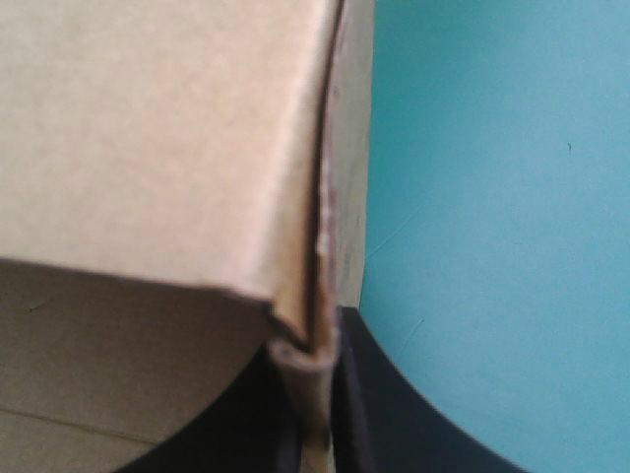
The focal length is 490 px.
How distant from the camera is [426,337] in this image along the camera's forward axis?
226 millimetres

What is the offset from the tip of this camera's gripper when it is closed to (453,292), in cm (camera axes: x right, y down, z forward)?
(6.5, 0.5, 11.1)

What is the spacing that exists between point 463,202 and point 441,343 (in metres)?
0.075

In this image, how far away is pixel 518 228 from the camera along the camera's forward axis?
24.4 cm

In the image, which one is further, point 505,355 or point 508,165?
point 508,165

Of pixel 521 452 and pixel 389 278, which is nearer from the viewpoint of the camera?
pixel 521 452

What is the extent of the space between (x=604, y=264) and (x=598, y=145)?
6.8 centimetres

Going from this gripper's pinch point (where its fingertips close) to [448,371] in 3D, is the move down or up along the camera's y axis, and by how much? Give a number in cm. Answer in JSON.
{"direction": "down", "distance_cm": 3.8}

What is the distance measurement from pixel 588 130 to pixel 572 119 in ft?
0.033

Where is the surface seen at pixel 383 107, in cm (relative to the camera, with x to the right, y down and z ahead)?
(4.2, -6.4, 29.5)

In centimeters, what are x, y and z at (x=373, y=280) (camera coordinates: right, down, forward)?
(3.0, 3.4, 24.4)

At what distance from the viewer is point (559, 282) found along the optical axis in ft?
0.746

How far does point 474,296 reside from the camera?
23.1 cm

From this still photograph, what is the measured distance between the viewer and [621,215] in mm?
237

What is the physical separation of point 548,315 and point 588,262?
33 mm

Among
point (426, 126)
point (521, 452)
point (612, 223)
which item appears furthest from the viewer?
point (426, 126)

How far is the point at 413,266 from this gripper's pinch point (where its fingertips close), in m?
0.131

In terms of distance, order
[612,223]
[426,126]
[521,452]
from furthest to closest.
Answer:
[426,126] → [612,223] → [521,452]

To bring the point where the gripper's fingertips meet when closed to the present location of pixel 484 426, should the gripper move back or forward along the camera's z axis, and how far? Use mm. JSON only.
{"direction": "forward", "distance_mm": 83}

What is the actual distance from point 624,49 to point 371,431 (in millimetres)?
300

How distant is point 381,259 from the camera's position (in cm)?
24.8

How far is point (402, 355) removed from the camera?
22.4cm

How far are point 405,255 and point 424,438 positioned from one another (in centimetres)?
18.2

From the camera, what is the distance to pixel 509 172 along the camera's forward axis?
0.849ft

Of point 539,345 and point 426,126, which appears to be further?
point 426,126

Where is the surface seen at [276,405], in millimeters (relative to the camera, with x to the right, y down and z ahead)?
(-6, 30, 76)

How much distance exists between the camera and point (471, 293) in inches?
9.13
